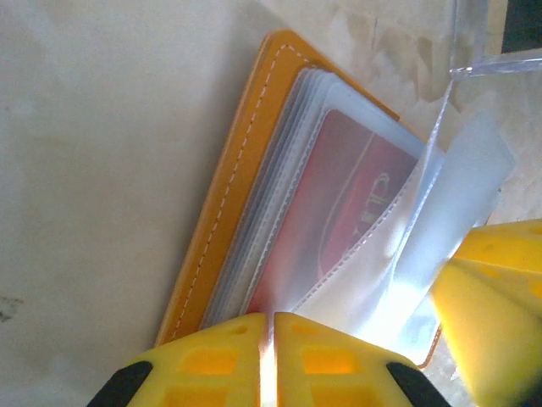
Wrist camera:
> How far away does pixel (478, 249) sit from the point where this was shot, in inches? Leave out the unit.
4.9
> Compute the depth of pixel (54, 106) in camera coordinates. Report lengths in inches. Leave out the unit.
2.4
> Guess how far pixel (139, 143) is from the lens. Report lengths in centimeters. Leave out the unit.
7.1
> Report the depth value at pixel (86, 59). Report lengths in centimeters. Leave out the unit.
6.1
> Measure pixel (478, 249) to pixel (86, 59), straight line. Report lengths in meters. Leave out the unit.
0.137
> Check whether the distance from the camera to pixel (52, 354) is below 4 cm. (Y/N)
N
